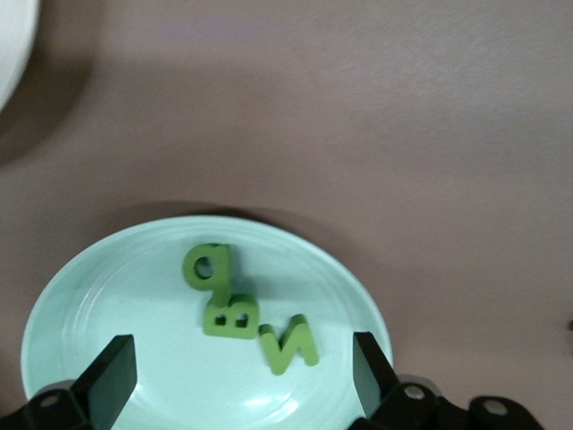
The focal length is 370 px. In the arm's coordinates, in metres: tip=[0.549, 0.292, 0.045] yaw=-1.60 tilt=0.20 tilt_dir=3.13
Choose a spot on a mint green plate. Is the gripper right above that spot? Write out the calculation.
Mint green plate: pixel (202, 383)
Where the gripper would land: (248, 286)
Error right in the image: about -0.030 m
Error up in the image: about -0.068 m
Image right, in the arm's axes = (cos(yaw), sin(yaw)) = (cos(-1.60), sin(-1.60)) = (-0.029, -1.000)
Image up, in the arm's axes = (-sin(yaw), cos(yaw)) = (1.000, -0.029)
Move = error right * image right + error up * image up = -0.030 * (-0.029, -1.000) + (-0.068) * (1.000, -0.029) = (-0.067, 0.032) m
Goal = tip + move = (0.549, 0.292) + (-0.067, 0.032) = (0.482, 0.324) m
Distance to move = sqrt((-0.067)^2 + 0.032^2) = 0.074 m
Lined up (within 0.02 m)? 0.074 >= 0.02, so no
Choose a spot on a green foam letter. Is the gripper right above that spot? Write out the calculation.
Green foam letter: pixel (236, 321)
Where the gripper would land: (248, 286)
Error right in the image: about -0.007 m
Error up in the image: about -0.018 m
Image right, in the arm's axes = (cos(yaw), sin(yaw)) = (cos(-1.60), sin(-1.60)) = (-0.029, -1.000)
Image up, in the arm's axes = (-sin(yaw), cos(yaw)) = (1.000, -0.029)
Move = error right * image right + error up * image up = -0.007 * (-0.029, -1.000) + (-0.018) * (1.000, -0.029) = (-0.018, 0.008) m
Goal = tip + move = (0.549, 0.292) + (-0.018, 0.008) = (0.531, 0.300) m
Distance to move = sqrt((-0.018)^2 + 0.008^2) = 0.01970 m
Lined up (within 0.02 m)? 0.01970 < 0.02, so yes
